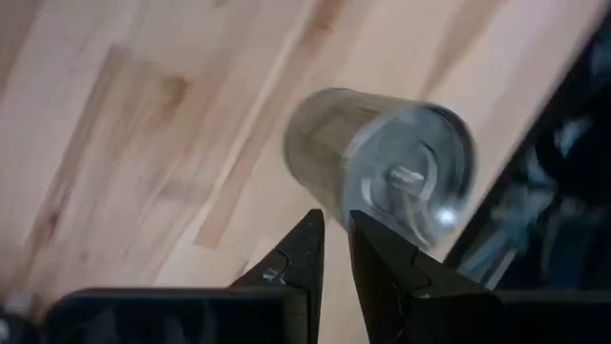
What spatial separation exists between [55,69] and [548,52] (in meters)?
0.387

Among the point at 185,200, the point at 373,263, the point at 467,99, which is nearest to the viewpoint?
the point at 373,263

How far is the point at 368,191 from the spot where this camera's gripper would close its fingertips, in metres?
0.050

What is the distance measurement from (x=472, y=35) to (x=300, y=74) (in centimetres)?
15.3

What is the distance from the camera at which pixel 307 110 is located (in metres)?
0.211

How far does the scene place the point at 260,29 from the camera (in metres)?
0.194

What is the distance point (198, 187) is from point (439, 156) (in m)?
0.153

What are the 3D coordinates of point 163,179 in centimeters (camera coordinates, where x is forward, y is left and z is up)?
(20.1, 9.4, -0.2)

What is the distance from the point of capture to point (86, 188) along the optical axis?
186 millimetres

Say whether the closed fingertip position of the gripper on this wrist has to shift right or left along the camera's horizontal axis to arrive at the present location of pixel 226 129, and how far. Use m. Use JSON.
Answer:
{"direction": "left", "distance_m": 0.064}

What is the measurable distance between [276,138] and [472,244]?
0.815 ft

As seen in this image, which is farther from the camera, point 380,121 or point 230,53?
point 230,53

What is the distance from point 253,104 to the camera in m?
0.207

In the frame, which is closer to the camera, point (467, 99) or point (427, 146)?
point (427, 146)

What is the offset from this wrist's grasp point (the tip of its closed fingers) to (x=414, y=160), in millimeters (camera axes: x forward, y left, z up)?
(50, -45, 27)

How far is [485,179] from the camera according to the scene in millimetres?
309

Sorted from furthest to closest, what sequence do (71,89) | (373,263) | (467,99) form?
1. (467,99)
2. (71,89)
3. (373,263)

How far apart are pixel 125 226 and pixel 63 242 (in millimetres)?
35

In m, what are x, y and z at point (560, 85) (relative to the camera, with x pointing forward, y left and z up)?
(0.307, -0.254, 0.090)

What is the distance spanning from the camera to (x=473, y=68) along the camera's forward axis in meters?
0.263

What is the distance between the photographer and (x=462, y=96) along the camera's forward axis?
10.57 inches

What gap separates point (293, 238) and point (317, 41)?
167 millimetres

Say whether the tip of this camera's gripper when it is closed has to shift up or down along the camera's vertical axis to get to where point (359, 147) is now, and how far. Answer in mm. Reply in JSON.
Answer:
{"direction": "up", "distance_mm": 32}

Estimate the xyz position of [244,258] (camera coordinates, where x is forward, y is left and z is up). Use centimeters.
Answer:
(24.0, 4.9, -6.5)

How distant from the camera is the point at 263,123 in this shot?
0.213 metres

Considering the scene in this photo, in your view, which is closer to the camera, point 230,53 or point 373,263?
point 373,263

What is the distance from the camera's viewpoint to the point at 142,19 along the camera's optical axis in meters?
0.171
